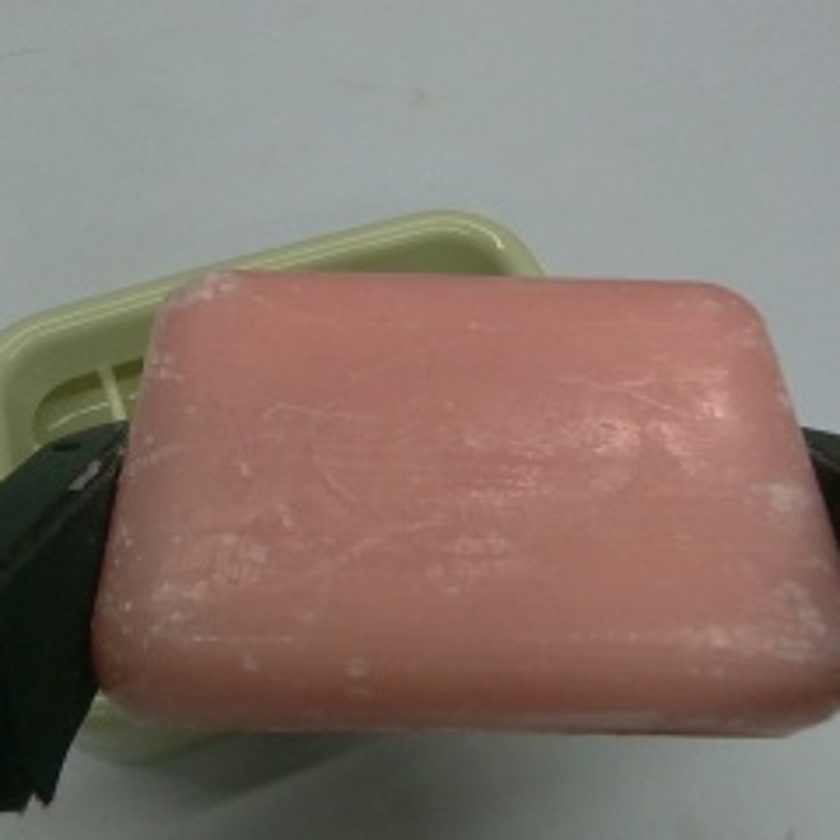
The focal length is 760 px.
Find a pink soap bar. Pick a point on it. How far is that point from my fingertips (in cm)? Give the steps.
Where the fingertips would meet: at (443, 470), depth ≈ 11.4 cm
Pink soap bar: at (474, 526), depth ≈ 7.4 cm
Forward = object depth - fingertip depth = 7.4 - 11.4 = -4.0 cm
Right of the fingertips ≈ 0.0 cm
Down from the fingertips ≈ 0.3 cm
Distance = sqrt(forward^2 + right^2 + down^2) = sqrt((-4.0)^2 + 0.0^2 + 0.3^2) = 4.0 cm
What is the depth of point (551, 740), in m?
0.15
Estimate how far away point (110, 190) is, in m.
0.21
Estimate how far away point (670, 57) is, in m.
0.26
